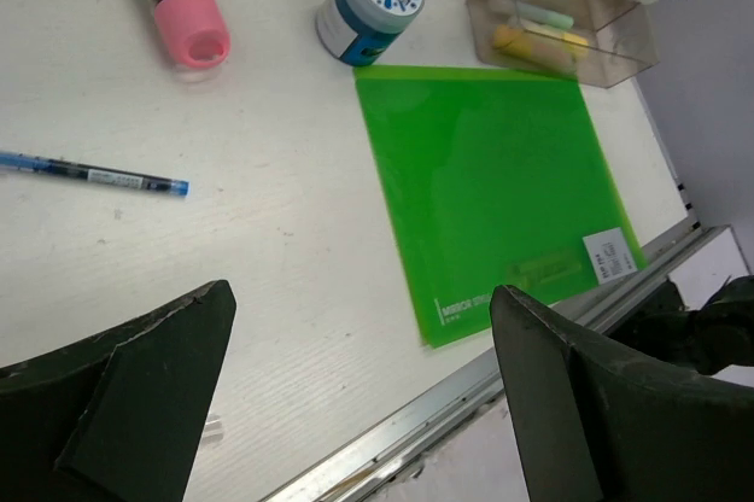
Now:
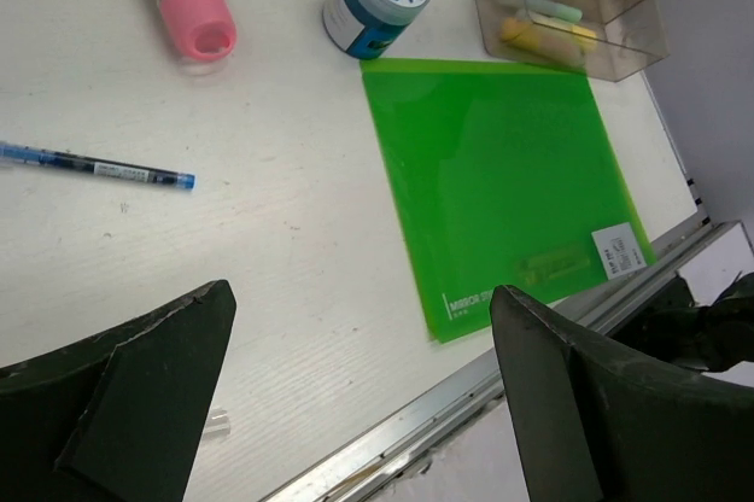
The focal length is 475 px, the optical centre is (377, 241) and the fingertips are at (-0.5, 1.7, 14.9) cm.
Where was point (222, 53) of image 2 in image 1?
[216, 61]
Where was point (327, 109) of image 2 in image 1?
[321, 115]
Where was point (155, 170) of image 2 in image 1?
[148, 177]
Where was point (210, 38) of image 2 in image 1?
[204, 45]
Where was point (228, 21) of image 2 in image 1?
[222, 29]
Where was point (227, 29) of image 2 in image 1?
[221, 37]
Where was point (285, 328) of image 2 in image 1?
[278, 334]
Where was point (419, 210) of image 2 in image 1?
[412, 216]
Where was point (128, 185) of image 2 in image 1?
[122, 191]
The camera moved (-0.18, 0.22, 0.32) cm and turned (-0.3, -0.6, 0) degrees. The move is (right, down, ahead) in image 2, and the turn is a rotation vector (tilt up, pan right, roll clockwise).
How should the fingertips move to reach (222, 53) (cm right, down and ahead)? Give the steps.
Match in image 1: (216, 61)
Lens distortion: small
With the camera's turn undone = (216, 61) rotated by (0.3, 0.6, 0) degrees = (221, 59)
Disparity in y = 59 - 53 = 6 px, too small to triangulate
Estimated depth ≈ 31.9 cm
Right of the camera = (x - centre x) * depth / focal length = (222 - 377) * 31.9 / 475 = -10.4 cm
Down from the camera = (y - centre y) * depth / focal length = (53 - 241) * 31.9 / 475 = -12.6 cm
From the fingertips = (right, down, depth) - fingertips = (-10.4, -12.6, 31.9) - (-0.5, 1.7, 14.9) = (-9.9, -14.3, 17.0) cm
Between the fingers? no
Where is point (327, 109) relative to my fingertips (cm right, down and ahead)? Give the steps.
Match in image 1: (321, 115)
Lens distortion: small
With the camera's turn undone = (321, 115) rotated by (0.3, 0.6, 0) degrees = (326, 112)
Disparity in y = 112 - 109 = 3 px, too small to triangulate
Estimated depth ≈ 37.5 cm
Right of the camera = (x - centre x) * depth / focal length = (327 - 377) * 37.5 / 475 = -3.9 cm
Down from the camera = (y - centre y) * depth / focal length = (109 - 241) * 37.5 / 475 = -10.4 cm
From the fingertips = (right, down, depth) - fingertips = (-3.9, -10.4, 37.5) - (-0.5, 1.7, 14.9) = (-3.4, -12.1, 22.6) cm
Between the fingers? no
